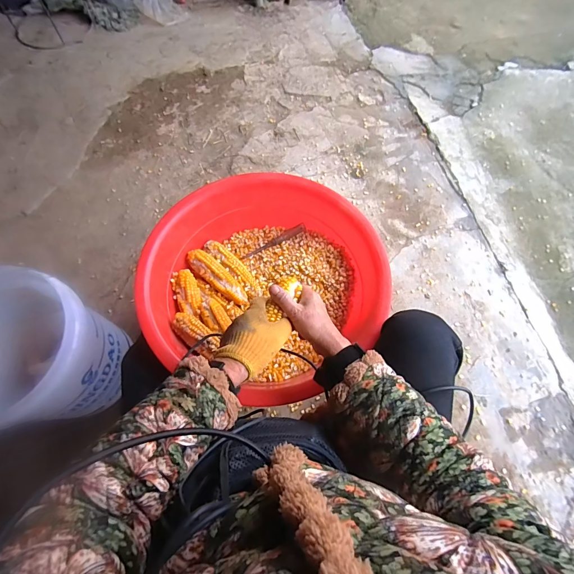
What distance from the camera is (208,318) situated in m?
0.623

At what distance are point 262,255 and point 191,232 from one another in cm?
15.9

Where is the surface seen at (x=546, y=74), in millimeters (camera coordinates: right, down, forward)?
(1208, -989, 1504)

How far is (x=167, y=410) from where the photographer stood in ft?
1.094

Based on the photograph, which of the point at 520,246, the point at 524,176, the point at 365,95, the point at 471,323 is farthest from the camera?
the point at 365,95

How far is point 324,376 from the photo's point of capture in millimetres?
461

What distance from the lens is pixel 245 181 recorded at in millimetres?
676

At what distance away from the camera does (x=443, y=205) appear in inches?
46.93

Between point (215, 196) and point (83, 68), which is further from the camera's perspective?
point (83, 68)

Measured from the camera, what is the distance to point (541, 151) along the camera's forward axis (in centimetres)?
133.9

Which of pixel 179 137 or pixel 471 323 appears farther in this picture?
pixel 179 137

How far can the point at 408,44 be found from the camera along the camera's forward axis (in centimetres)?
165.0

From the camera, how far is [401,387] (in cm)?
39.3

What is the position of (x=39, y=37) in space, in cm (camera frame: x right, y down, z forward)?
(-113.9, -114.7, 148.6)

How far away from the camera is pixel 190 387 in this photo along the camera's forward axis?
355 mm

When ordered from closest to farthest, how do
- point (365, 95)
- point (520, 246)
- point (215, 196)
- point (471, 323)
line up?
point (215, 196) → point (471, 323) → point (520, 246) → point (365, 95)

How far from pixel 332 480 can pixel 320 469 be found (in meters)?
0.014

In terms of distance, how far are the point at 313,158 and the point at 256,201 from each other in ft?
2.186

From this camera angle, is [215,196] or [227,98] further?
[227,98]

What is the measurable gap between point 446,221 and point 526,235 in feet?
1.040

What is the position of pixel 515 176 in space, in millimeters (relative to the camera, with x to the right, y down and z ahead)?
(910, -439, 1286)

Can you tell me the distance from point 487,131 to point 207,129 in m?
1.177

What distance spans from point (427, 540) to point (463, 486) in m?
0.179
